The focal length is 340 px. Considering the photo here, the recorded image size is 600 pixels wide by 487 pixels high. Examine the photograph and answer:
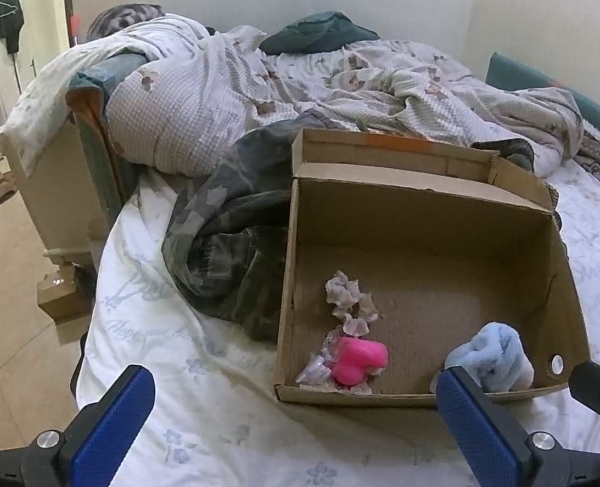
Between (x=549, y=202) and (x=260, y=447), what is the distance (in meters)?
0.391

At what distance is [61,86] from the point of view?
0.535 meters

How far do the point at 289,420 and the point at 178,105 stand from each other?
0.459m

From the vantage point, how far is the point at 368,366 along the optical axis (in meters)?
0.279

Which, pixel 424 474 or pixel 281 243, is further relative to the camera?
pixel 281 243

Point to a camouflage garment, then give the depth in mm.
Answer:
[228,236], 364 mm

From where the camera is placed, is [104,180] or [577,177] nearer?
[104,180]

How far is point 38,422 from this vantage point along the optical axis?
0.623 metres

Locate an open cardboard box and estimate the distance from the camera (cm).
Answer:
(568, 290), 25.9 cm

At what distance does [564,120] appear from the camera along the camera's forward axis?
0.703 m

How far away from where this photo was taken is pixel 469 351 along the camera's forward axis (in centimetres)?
23.7

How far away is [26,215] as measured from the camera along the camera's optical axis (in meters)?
1.298

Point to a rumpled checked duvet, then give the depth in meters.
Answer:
(276,81), 0.864 meters

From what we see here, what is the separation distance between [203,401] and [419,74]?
70.9cm

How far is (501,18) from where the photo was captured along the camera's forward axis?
120.4 centimetres

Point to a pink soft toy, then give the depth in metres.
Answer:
[357, 359], 0.274 metres

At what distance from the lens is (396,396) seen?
0.202m

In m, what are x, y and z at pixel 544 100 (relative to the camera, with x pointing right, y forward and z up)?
(0.734, 0.755, 0.448)

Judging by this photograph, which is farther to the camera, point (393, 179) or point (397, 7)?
point (397, 7)

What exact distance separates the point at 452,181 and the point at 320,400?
1.000 ft

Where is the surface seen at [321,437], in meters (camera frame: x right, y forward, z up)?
(0.019, 0.255, -0.165)
